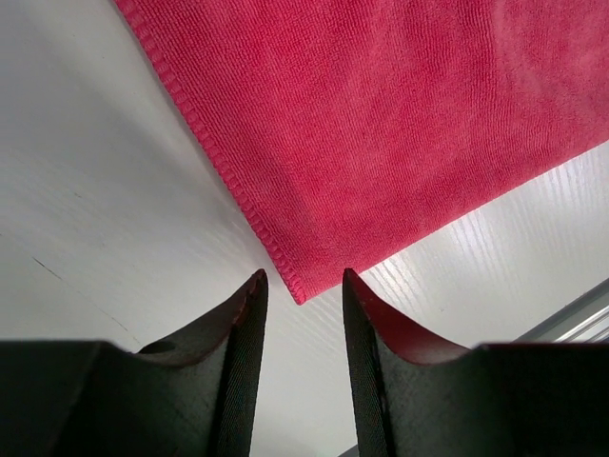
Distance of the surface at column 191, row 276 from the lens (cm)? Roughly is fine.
around 18 cm

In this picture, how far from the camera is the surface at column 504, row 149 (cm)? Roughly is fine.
around 19 cm

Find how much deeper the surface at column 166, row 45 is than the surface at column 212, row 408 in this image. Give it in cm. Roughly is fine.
around 6 cm

